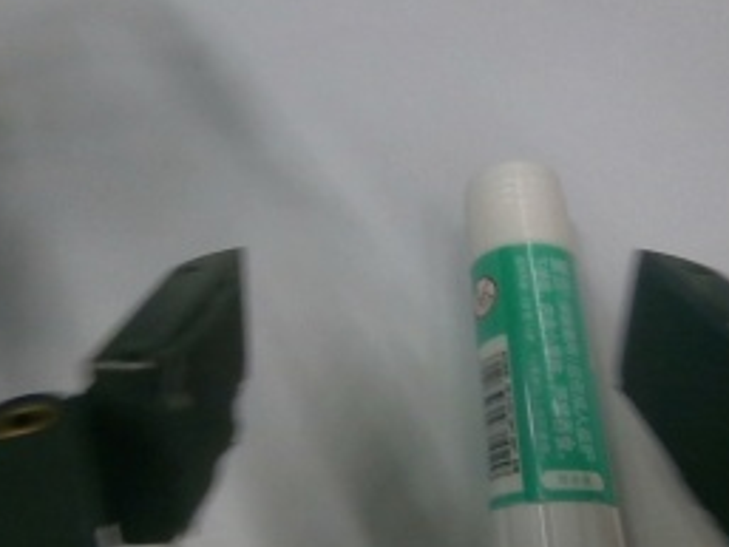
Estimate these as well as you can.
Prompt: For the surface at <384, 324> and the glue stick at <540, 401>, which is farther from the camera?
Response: surface at <384, 324>

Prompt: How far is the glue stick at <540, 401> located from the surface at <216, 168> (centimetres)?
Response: 12.0

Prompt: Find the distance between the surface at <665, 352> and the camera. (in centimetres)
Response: 8.7

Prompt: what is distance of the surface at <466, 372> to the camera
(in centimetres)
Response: 15.4

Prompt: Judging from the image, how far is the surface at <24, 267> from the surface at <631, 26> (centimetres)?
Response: 21.5

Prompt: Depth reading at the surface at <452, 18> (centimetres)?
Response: 22.3

